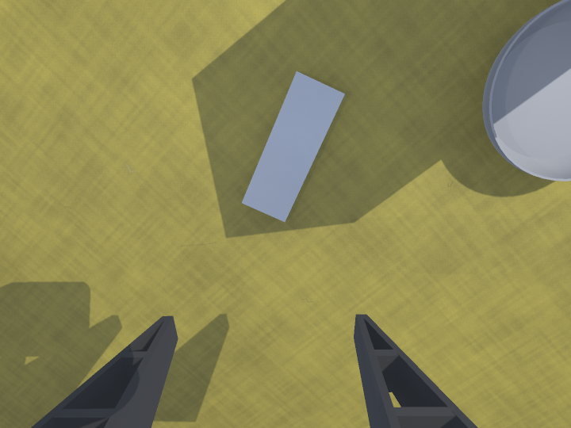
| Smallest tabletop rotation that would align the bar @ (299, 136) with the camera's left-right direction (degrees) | 66° |
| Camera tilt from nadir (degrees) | 17° |
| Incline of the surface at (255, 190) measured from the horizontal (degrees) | 0° |
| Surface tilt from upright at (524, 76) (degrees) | 90° |
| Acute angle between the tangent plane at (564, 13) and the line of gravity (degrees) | 37° |
